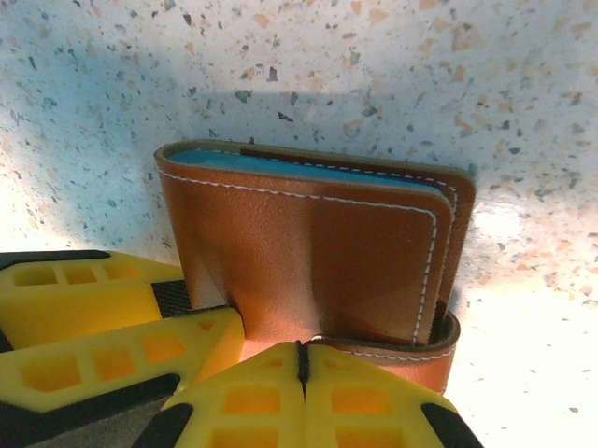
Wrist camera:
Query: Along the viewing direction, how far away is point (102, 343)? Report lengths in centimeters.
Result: 8.5
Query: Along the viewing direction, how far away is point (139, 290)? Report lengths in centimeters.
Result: 11.2
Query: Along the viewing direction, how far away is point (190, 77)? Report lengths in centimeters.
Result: 9.4
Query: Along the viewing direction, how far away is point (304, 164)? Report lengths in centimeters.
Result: 9.1
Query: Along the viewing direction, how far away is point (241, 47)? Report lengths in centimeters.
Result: 8.5
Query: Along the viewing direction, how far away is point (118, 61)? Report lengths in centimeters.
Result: 9.9
